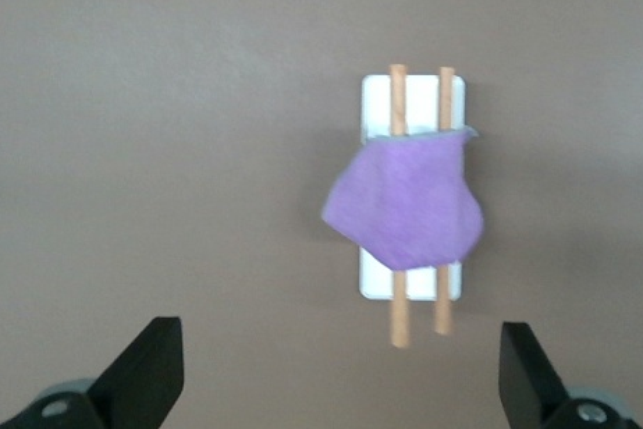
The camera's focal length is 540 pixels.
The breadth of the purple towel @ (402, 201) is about 13.3 cm.
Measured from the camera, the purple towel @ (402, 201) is 44.6 cm away.
